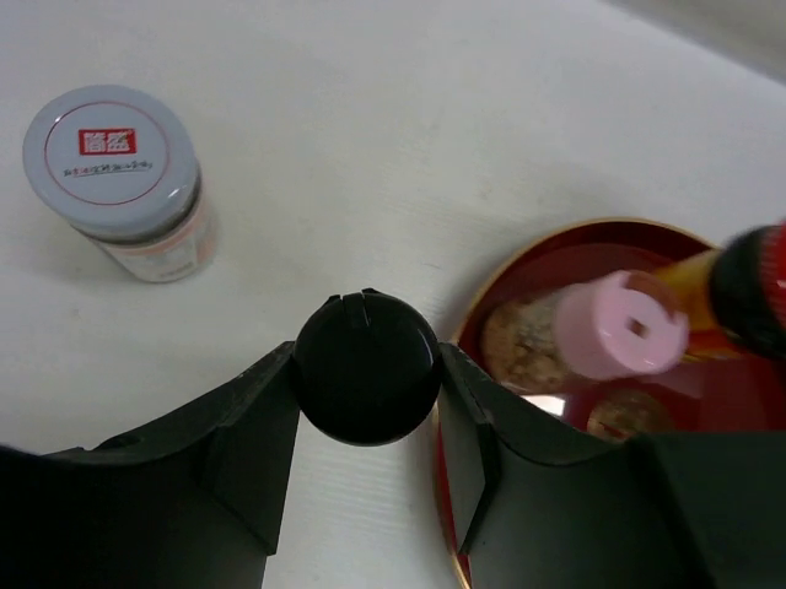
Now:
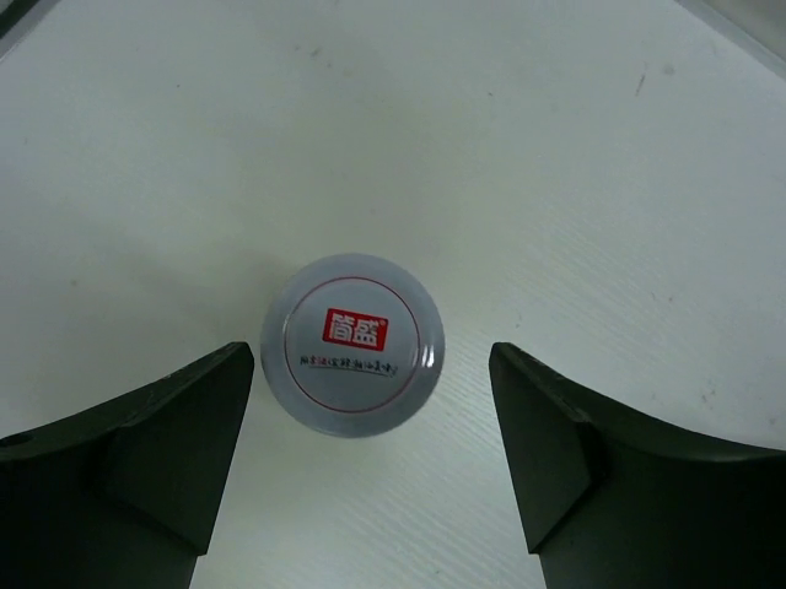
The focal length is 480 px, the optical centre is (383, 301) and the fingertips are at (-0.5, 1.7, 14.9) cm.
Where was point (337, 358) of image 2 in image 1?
[97, 166]
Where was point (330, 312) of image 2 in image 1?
[81, 132]
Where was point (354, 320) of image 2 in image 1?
[105, 134]
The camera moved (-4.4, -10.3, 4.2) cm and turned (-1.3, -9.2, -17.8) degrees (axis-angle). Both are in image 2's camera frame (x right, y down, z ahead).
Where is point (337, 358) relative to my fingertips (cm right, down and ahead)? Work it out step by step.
Match in image 1: (97, 166)
Lens distortion: small
Without the rotation = (97, 166) rotated by (1.3, 9.2, 17.8) degrees = (242, 99)
Parallax in y = 99 - 358 = -259 px
Pixels from centre = 99 - 301 = -202 px
Depth = (focal length * move down - pixels from centre * move ahead) / parallax = (480 * (-10.3) - (-202) * 4.2) / (-259) = (-4944 - (-848.4)) / (-259) = -4095.6 / (-259) = 15.8 cm
Right of the camera = (x - centre x) * depth / focal length = (337 - 383) * 15.8 / 480 = -1.5 cm
Down from the camera = (y - centre y) * depth / focal length = (358 - 301) * 15.8 / 480 = 1.9 cm
From the fingertips = (right, down, depth) - fingertips = (-1.5, 1.9, 15.8) - (-0.5, 1.7, 14.9) = (-1.0, 0.2, 0.9) cm
Would the fingertips close on that exact spot? yes
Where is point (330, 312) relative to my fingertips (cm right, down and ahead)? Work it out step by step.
Match in image 1: (81, 132)
Lens distortion: small
Without the rotation = (81, 132) rotated by (1.3, 9.2, 17.8) degrees = (237, 65)
Parallax in y = 65 - 312 = -247 px
Pixels from centre = 65 - 301 = -236 px
Depth = (focal length * move down - pixels from centre * move ahead) / parallax = (480 * (-10.3) - (-236) * 4.2) / (-247) = (-4944 - (-991.2)) / (-247) = -3952.8 / (-247) = 16.0 cm
Right of the camera = (x - centre x) * depth / focal length = (330 - 383) * 16.0 / 480 = -1.8 cm
Down from the camera = (y - centre y) * depth / focal length = (312 - 301) * 16.0 / 480 = 0.4 cm
From the fingertips = (right, down, depth) - fingertips = (-1.8, 0.4, 16.0) - (-0.5, 1.7, 14.9) = (-1.3, -1.3, 1.1) cm
Would the fingertips close on that exact spot? no
